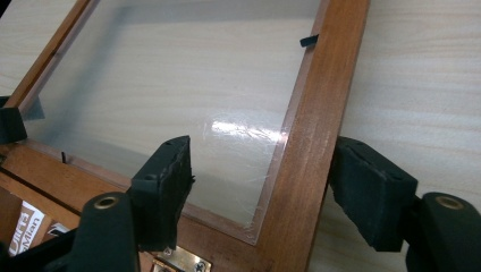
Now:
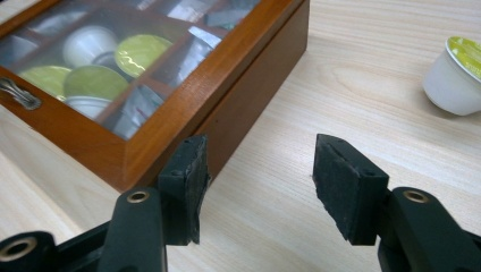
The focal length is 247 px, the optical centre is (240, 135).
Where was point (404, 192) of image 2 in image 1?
on the gripper
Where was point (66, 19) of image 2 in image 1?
out of view
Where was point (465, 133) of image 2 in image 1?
out of view
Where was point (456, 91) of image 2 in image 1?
out of view
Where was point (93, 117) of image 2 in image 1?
out of view
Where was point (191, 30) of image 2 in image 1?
out of view
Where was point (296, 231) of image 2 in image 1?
out of view
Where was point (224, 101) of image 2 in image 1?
out of view
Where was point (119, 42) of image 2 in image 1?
out of view
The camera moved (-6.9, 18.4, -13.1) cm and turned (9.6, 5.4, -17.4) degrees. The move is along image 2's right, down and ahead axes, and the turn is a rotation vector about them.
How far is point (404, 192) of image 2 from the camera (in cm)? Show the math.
In image 1: it moves with the camera, so can't triangulate
Depth ≈ 6.7 cm
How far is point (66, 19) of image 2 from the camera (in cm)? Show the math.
In image 1: out of view, so can't triangulate
Depth ≈ 24.1 cm
